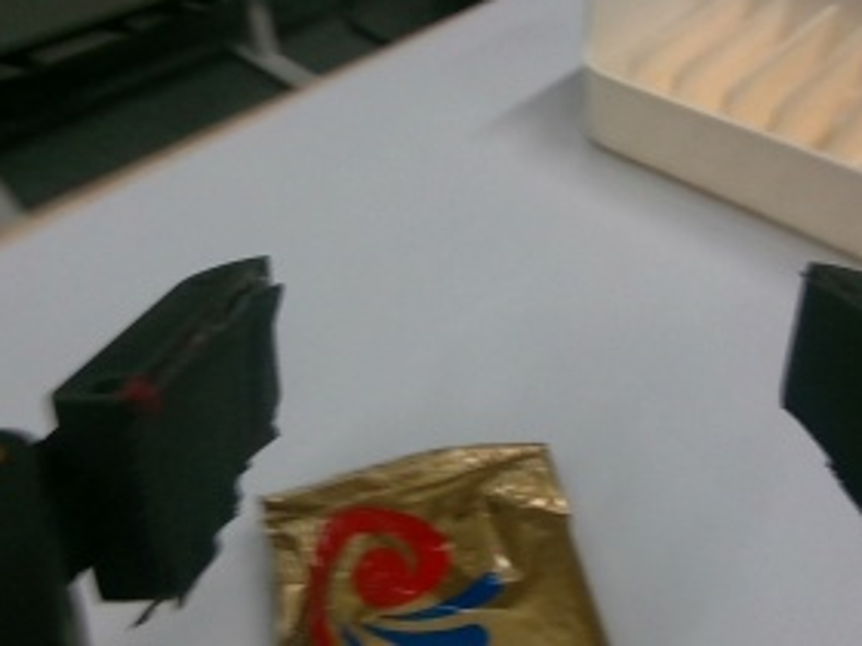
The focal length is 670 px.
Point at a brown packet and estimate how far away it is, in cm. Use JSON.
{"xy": [423, 546], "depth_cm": 19.9}
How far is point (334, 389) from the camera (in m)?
0.268
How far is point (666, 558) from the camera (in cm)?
21.6
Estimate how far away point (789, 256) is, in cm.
31.5
